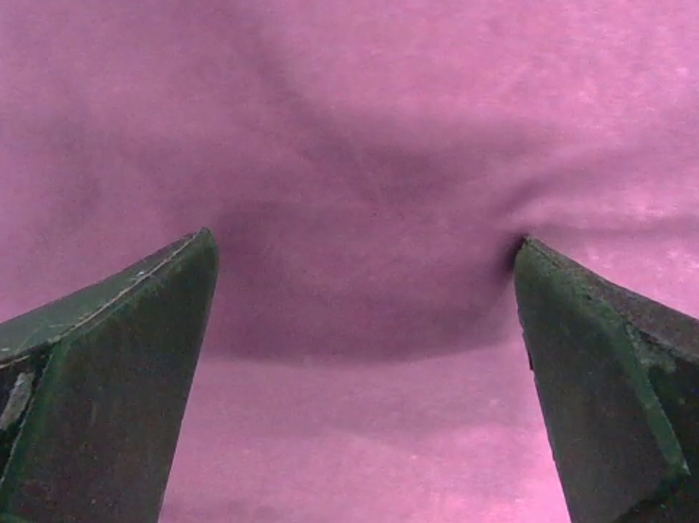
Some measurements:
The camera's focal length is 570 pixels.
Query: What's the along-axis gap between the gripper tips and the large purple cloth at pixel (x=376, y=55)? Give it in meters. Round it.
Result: 0.03
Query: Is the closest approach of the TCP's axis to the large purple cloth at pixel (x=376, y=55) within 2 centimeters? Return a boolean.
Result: False
